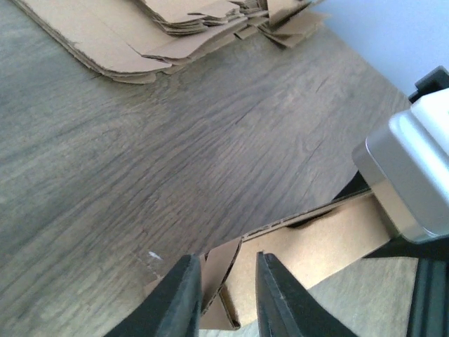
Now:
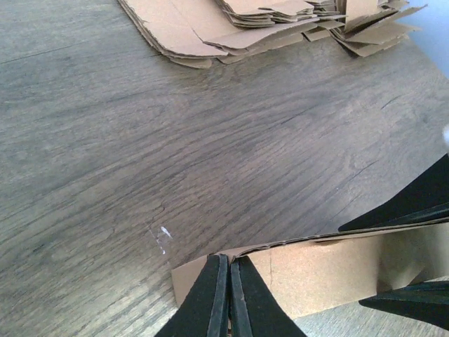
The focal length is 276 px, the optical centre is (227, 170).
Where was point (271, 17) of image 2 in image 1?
[203, 22]
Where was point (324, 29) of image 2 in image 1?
[252, 25]
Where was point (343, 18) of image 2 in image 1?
[267, 14]
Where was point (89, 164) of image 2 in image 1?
[56, 207]
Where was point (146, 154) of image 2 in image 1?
[113, 182]
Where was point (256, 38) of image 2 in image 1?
[194, 45]
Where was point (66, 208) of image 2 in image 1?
[44, 261]
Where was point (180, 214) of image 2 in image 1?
[164, 234]
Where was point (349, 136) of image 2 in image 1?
[296, 123]
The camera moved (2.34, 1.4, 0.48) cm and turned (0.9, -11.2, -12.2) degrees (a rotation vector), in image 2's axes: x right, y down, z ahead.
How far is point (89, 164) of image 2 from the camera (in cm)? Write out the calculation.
Same point in image 1: (56, 207)
Lens distortion: small
Corrected for the turn = (56, 207) rotated by (-0.9, 11.2, 12.2) degrees = (119, 180)
Shift in x = 119 - 89 = 30 px
Pixels from centre = 119 - 227 = -108 px
Depth = (focal length * move right - pixels from centre * move ahead) / shift = (276 * 2.34 - (-108) * 0.48) / 30 = (645.84 - (-51.84)) / 30 = 697.68 / 30 = 23.3 cm
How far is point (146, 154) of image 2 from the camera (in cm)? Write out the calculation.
Same point in image 1: (113, 182)
Lens distortion: small
Corrected for the turn = (113, 182) rotated by (-0.9, 11.2, 12.2) degrees = (171, 168)
Shift in x = 171 - 146 = 25 px
Pixels from centre = 171 - 227 = -56 px
Depth = (focal length * move right - pixels from centre * move ahead) / shift = (276 * 2.34 - (-56) * 0.48) / 25 = (645.84 - (-26.88)) / 25 = 672.72 / 25 = 26.9 cm
